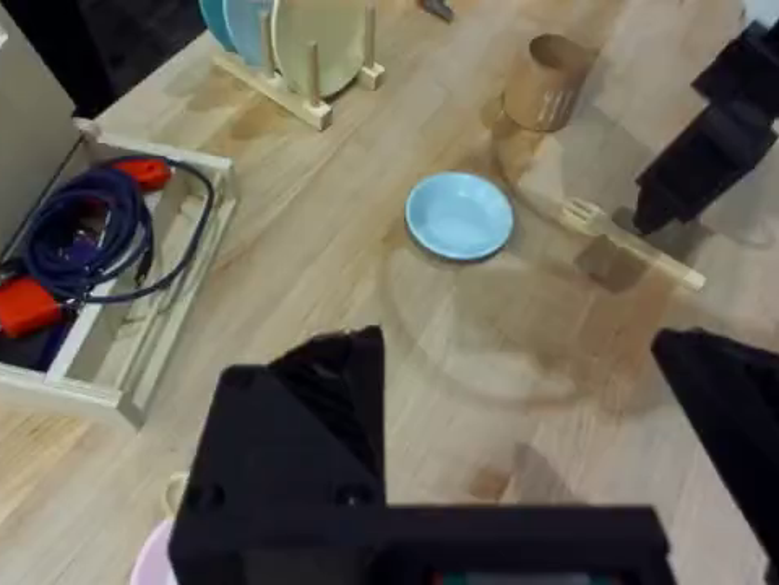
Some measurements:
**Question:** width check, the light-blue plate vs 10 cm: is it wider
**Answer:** No

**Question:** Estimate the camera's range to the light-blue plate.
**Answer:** Approximately 44.2 cm.

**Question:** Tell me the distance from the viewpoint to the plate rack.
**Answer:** It's about 47.6 cm away.

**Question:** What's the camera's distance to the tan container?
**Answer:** Its depth is about 45.8 cm.

